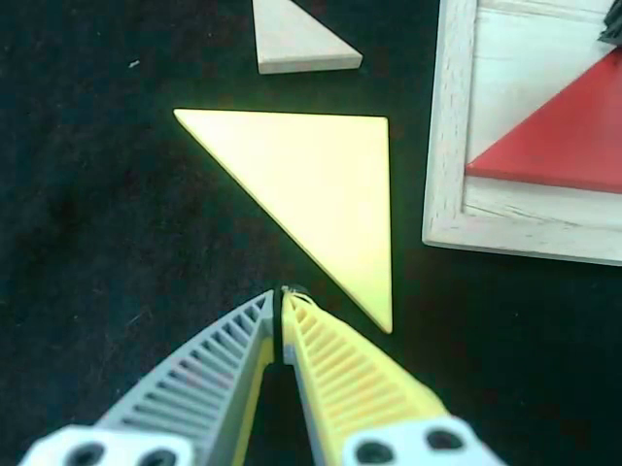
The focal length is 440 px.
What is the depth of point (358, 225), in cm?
14.0
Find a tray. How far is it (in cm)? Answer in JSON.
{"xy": [446, 194], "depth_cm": 14.0}
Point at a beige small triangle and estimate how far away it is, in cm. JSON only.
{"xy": [296, 44], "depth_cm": 14.7}
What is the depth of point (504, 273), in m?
0.140
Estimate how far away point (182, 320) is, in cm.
13.6
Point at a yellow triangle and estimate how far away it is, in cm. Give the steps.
Location: (321, 194)
Edge pixels: (279, 224), (386, 119)
Size in pixels = √((386 - 279)² + (224 - 119)²) = 150 px
True size ≈ 4.9 cm
Distance = focal length · true size / size in pixels = 440 · 4.9 / 150 = 14.4 cm
